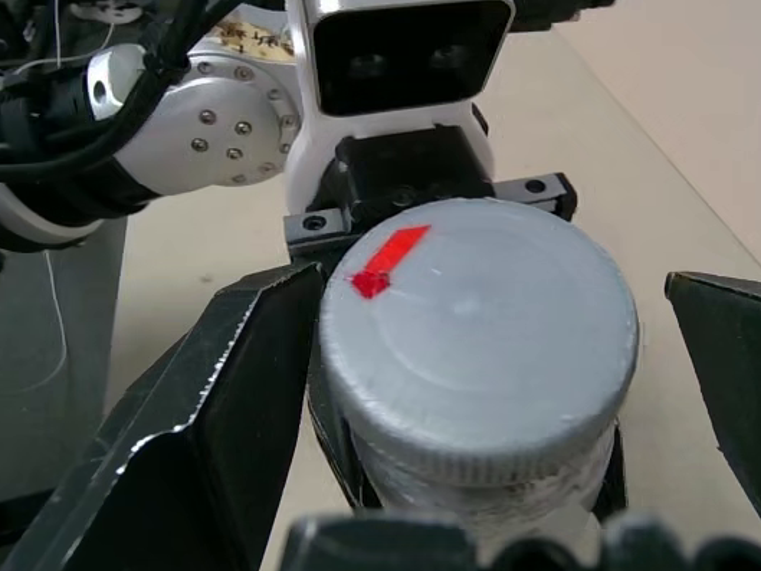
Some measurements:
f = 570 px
### depth of the lid
(Unit: cm) Leave out the unit.
8.2

### For a two-finger grasp, how wide is the lid in cm? Leave out the unit.
4.6

